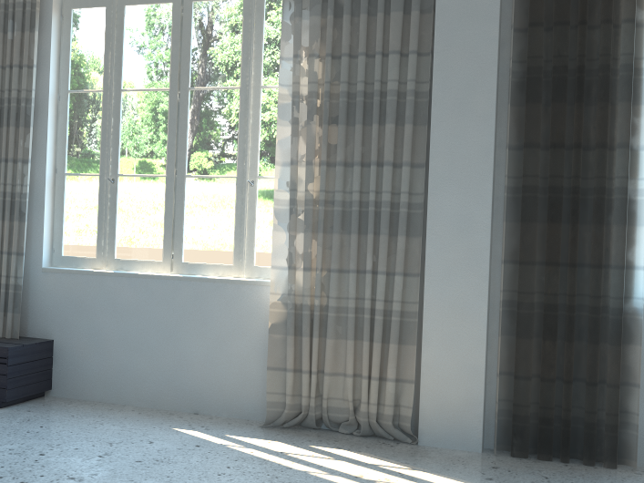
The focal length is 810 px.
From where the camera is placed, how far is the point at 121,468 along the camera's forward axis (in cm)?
407

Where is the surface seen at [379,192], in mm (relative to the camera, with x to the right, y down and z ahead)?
(353, -301, 5010)

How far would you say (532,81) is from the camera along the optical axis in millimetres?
4680

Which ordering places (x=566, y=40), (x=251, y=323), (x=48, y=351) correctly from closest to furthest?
(x=566, y=40), (x=251, y=323), (x=48, y=351)

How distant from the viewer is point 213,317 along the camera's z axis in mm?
5380

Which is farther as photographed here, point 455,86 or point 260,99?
point 260,99

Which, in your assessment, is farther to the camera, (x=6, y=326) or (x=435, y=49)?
(x=6, y=326)

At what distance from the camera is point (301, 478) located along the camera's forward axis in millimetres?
4065

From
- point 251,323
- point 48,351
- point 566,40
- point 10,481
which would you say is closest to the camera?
point 10,481

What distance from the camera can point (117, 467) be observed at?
4085 mm

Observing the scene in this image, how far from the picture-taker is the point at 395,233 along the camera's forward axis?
196 inches

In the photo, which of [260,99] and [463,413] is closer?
[463,413]

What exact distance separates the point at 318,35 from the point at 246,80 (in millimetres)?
630

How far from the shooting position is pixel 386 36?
5.02 metres

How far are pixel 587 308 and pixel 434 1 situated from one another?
2029 mm

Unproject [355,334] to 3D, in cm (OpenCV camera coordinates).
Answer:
(21, 58, 504)

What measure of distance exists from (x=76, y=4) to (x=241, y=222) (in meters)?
2.07

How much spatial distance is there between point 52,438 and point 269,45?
284 centimetres

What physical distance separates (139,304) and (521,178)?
2665 mm

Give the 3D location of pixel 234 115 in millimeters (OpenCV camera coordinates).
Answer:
(-594, -856, 5460)

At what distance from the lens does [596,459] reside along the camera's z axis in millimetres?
4667

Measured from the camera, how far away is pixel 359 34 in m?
5.03

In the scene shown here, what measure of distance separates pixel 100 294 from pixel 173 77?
5.26 ft
